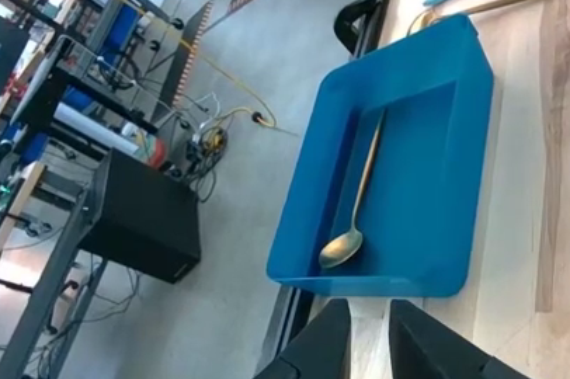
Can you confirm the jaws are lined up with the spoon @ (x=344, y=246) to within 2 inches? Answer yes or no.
no

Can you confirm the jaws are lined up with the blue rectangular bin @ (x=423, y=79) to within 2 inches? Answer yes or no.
no

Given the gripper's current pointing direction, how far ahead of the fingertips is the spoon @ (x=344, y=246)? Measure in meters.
0.319 meters

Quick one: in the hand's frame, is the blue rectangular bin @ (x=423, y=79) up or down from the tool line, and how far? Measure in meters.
up 0.050 meters

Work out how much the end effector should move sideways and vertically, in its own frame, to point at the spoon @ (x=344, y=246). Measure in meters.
right 0.005 meters, then down 0.104 meters

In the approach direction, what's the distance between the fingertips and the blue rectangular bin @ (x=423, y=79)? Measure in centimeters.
41.4 centimeters

